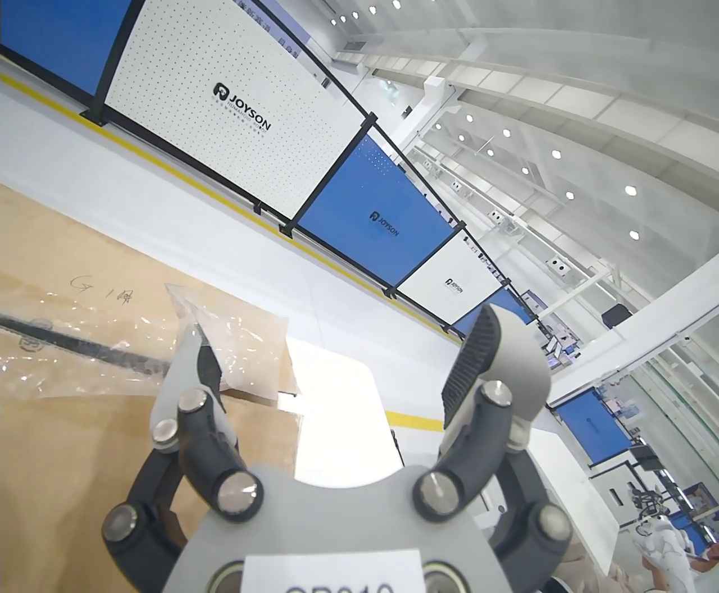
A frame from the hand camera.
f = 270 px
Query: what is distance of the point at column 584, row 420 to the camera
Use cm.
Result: 470.0
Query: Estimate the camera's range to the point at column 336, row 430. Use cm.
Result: 46.6
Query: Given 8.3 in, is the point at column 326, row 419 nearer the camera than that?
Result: Nope.
